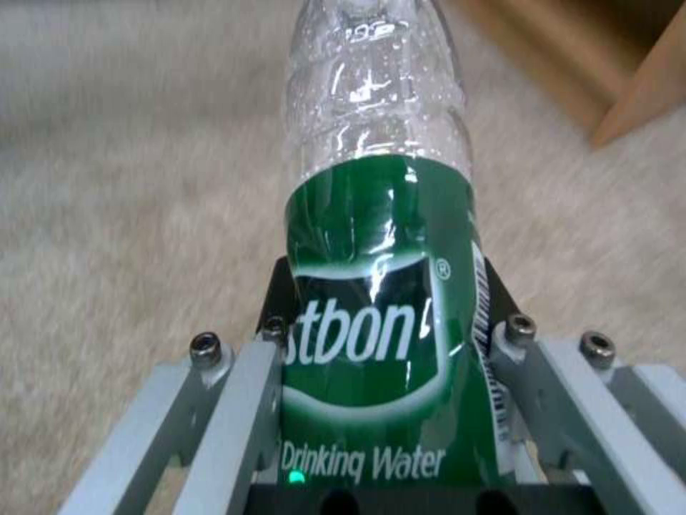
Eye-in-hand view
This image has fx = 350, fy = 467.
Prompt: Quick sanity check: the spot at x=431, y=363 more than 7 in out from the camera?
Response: nope

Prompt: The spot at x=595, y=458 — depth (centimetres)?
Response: It's roughly 6.1 cm from the lens.

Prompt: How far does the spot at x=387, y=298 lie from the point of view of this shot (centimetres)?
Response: Around 8.6 cm.

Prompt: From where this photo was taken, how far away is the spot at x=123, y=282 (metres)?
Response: I'd say 0.294 m.

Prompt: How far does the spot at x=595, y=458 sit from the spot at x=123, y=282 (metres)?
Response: roughly 0.329 m

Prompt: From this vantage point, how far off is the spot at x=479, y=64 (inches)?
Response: Around 22.5 in.

